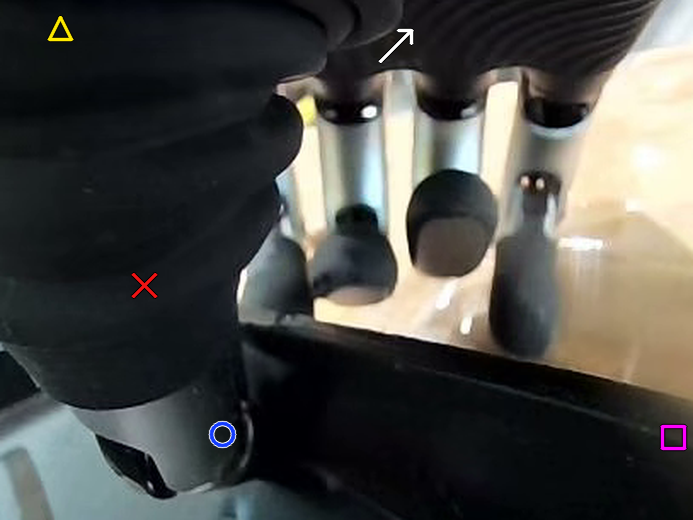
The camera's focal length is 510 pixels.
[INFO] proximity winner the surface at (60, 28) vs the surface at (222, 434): the surface at (60, 28)
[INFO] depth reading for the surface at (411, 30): 78mm
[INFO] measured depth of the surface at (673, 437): 59mm
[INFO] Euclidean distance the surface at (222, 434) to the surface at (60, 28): 63mm
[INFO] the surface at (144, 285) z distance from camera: 63mm
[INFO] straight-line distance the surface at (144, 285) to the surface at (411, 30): 53mm
